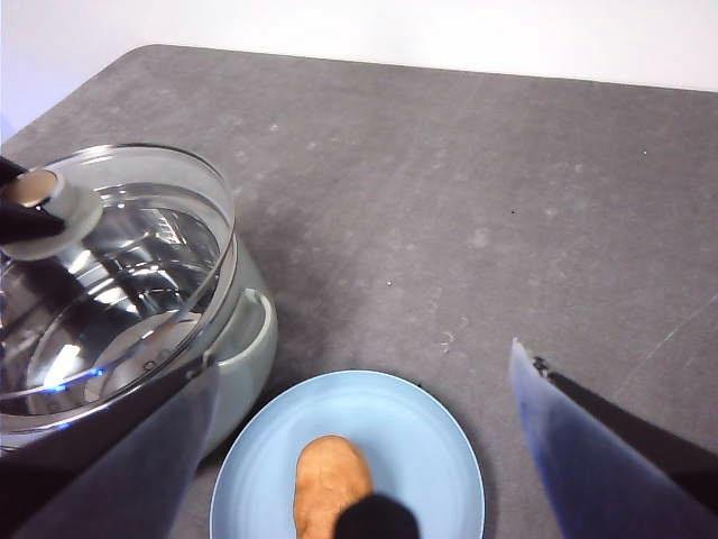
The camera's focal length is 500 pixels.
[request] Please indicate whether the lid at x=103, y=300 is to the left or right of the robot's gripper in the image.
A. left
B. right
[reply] A
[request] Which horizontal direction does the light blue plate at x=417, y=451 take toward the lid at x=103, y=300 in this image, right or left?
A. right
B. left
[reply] B
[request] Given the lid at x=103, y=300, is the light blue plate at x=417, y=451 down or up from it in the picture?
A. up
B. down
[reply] B
